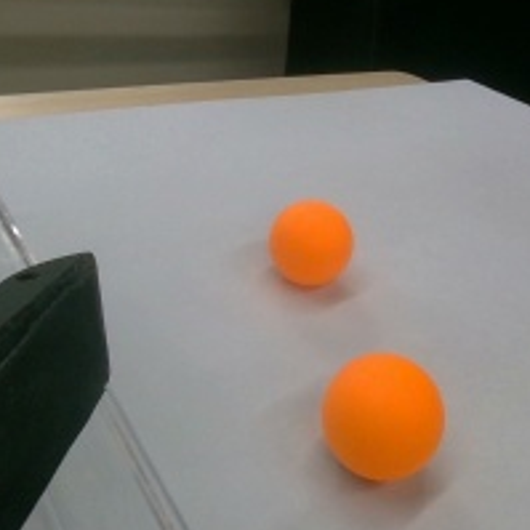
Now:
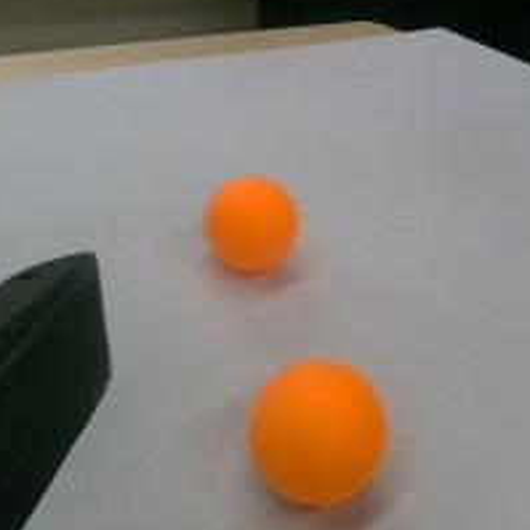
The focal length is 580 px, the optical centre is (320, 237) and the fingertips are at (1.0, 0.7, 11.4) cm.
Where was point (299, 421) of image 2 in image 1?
[372, 402]
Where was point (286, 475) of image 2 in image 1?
[356, 452]
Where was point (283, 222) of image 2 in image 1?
[342, 241]
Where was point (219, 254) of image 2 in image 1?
[283, 268]
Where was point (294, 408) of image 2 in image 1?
[365, 394]
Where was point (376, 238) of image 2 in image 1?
[421, 262]
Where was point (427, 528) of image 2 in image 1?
[479, 508]
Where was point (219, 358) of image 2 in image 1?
[285, 358]
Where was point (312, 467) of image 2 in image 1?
[384, 441]
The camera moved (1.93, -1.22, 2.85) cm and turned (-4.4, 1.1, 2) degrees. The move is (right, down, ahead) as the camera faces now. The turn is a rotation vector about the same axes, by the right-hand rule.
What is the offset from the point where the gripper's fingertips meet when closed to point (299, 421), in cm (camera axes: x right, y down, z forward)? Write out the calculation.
Match in image 1: (372, 402)
Lens distortion: small
With the camera's turn undone = (372, 402) rotated by (4.4, -1.1, -2) degrees = (365, 353)
Disparity in y = 353 − 421 = -68 px
Pixels from centre = 353 − 237 = 116 px
Depth = (focal length × move down − pixels from centre × move ahead) / disparity = (580 × (-1.22) − 116 × 2.85) / (-68) = (-707.6 − 330.6) / (-68) = -1038.2 / (-68) = 15.3 cm
Right of the camera = (x − centre x) × depth / focal length = (299 − 320) × 15.3 / 580 = -0.6 cm
Down from the camera = (y − centre y) × depth / focal length = (421 − 237) × 15.3 / 580 = 4.9 cm
Offset = (right, down, depth) − fingertips = (-0.6, 4.9, 15.3) − (1.0, 0.7, 11.4) = (-1.6, 4.2, 3.9) cm
Between the fingers? no
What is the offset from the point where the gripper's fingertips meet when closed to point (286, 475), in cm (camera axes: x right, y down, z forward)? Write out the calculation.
Match in image 1: (356, 452)
Lens distortion: small
With the camera's turn undone = (356, 452) rotated by (4.4, -1.1, -2) degrees = (351, 401)
Disparity in y = 401 − 475 = -74 px
Pixels from centre = 401 − 237 = 164 px
Depth = (focal length × move down − pixels from centre × move ahead) / disparity = (580 × (-1.22) − 164 × 2.85) / (-74) = (-707.6 − 467.4) / (-74) = -1175 / (-74) = 15.9 cm
Right of the camera = (x − centre x) × depth / focal length = (286 − 320) × 15.9 / 580 = -0.9 cm
Down from the camera = (y − centre y) × depth / focal length = (475 − 237) × 15.9 / 580 = 6.5 cm
Offset = (right, down, depth) − fingertips = (-0.9, 6.5, 15.9) − (1.0, 0.7, 11.4) = (-1.9, 5.8, 4.5) cm
Between the fingers? no
